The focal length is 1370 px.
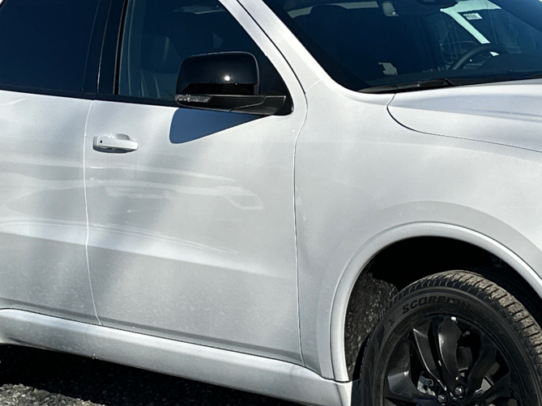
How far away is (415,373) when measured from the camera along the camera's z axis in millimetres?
4069

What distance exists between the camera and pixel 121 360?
506 centimetres

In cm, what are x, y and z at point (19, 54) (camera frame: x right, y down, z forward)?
(-99, -59, 554)

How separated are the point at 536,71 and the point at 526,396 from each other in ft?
4.79

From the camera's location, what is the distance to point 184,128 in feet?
15.4

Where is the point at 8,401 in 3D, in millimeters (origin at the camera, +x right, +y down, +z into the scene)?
(-1112, 848, 6009)

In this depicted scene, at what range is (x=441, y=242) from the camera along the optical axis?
13.3 feet

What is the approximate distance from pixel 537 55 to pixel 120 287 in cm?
172

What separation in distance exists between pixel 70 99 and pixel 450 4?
1461 mm

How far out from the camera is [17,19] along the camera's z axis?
5633 mm

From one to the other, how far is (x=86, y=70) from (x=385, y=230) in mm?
1651

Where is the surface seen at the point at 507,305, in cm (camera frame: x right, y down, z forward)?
(65, 28, 374)

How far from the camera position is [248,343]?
4.56m

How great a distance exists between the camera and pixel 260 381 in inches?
179

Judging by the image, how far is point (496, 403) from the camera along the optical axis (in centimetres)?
387

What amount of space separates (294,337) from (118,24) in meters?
1.48

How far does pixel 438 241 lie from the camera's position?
4.05m
